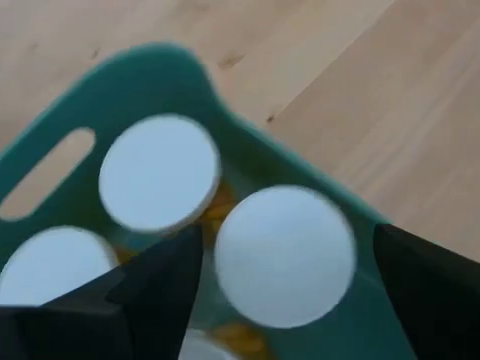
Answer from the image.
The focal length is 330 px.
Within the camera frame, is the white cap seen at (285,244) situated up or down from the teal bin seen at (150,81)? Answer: Down.
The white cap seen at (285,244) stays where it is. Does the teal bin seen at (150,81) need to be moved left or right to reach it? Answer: Right.
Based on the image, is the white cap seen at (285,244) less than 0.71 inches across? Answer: No.
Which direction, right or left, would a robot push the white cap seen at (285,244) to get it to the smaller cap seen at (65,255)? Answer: Left.
